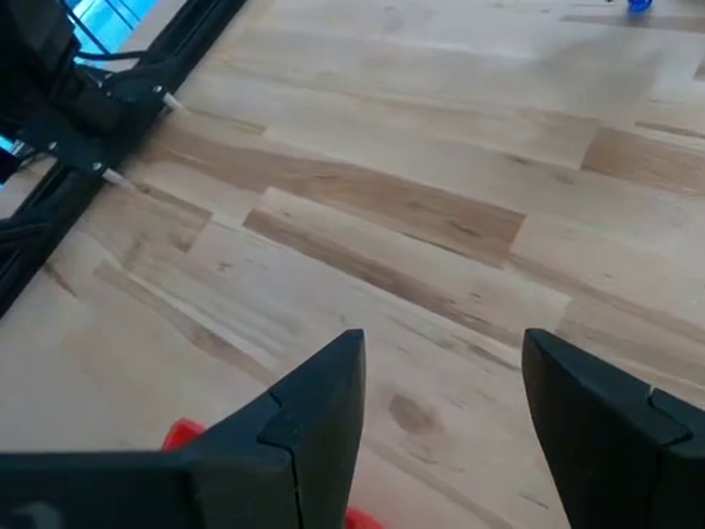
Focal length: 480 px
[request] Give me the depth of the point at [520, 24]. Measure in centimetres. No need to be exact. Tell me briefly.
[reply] Measured from the camera, the point at [520, 24] is 39cm away.
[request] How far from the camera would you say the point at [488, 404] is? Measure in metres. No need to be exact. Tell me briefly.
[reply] The camera is separated from the point at [488, 404] by 0.28m.
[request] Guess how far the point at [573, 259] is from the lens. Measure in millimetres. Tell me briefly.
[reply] From the lens, the point at [573, 259] is about 291mm away.
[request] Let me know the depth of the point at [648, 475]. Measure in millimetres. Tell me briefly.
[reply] The range from the camera to the point at [648, 475] is 56mm.
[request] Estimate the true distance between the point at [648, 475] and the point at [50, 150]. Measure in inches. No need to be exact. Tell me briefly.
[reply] The segment joining the point at [648, 475] and the point at [50, 150] has a length of 27in.
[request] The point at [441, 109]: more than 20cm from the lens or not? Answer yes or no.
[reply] Yes.
